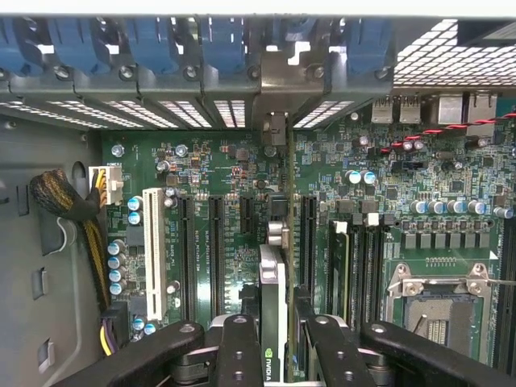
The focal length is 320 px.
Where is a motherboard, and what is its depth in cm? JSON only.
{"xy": [400, 211], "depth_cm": 21.8}
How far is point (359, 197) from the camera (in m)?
0.216
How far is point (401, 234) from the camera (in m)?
0.220
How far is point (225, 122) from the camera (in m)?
0.179
